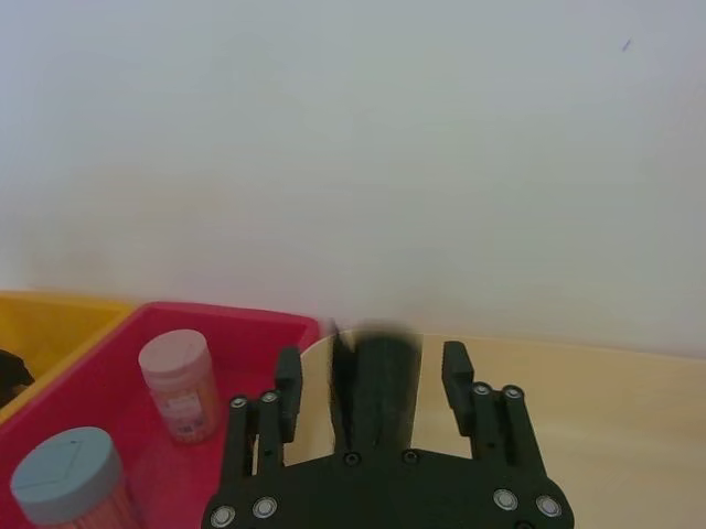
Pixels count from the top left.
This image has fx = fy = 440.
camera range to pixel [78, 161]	38 centimeters.
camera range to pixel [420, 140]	30 centimeters.
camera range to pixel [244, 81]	31 centimeters.
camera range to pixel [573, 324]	34 centimeters.
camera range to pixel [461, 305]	36 centimeters.
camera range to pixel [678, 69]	24 centimeters.
